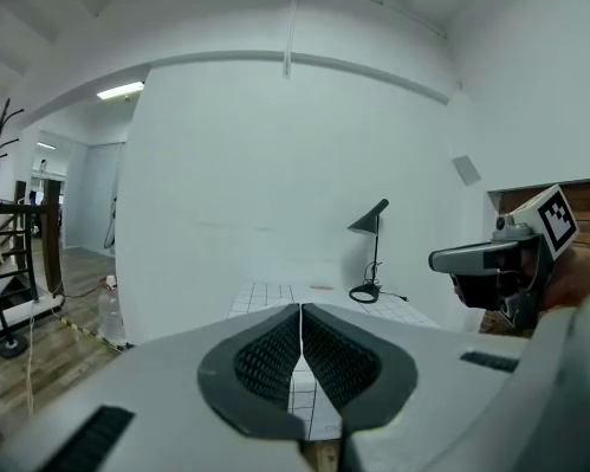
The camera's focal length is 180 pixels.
Operator: Camera distance of pixel (155, 192) (inches)?
Robot: 35.0 inches
Operator: Camera distance of the tablecloth at (259, 297) (inches)?
Robot: 31.0 inches
Operator: Camera distance of pixel (347, 215) (inches)?
Robot: 38.6 inches
Operator: Camera distance of pixel (334, 347) (inches)?
Robot: 3.2 inches
